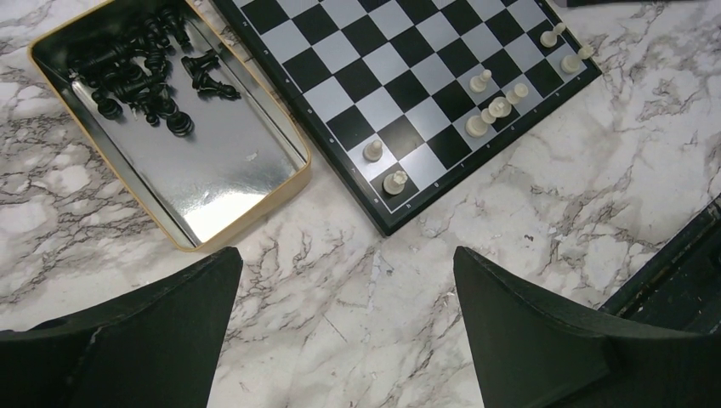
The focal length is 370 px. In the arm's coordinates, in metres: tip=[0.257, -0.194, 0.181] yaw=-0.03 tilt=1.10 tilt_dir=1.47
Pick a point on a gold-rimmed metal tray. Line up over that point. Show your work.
Gold-rimmed metal tray: at (212, 170)
Going straight down, the gripper lands at: (325, 273)
Gap right in the picture ≈ -0.096 m
Gap up in the picture ≈ 0.084 m
Picture right, in the arm's axes = (cos(yaw), sin(yaw)) = (cos(-0.03), sin(-0.03)) = (1.000, -0.030)
Picture up, in the arm's axes = (-sin(yaw), cos(yaw)) = (0.030, 1.000)
Move = gap right × picture right + gap up × picture up = -0.096 × (1.000, -0.030) + 0.084 × (0.030, 1.000) = (-0.093, 0.087) m
Goal = tip + move = (0.257, -0.194) + (-0.093, 0.087) = (0.164, -0.107) m
Distance to move = √((-0.093)² + 0.087²) = 0.127 m
Lined up to begin with (within 0.02 m)? 0.127 ≥ 0.02, so no
